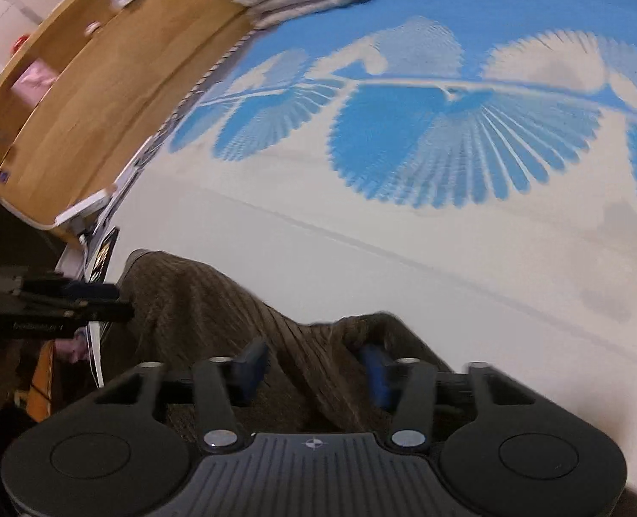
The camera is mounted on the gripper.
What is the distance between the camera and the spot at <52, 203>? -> 27.9 inches or so.
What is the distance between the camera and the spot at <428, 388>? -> 3.0 inches or so.
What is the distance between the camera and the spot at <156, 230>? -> 19.1 inches or so.
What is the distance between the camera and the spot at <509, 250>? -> 6.7 inches or so.
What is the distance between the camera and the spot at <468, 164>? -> 8.5 inches or so.
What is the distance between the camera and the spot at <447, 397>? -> 3.1 inches or so.
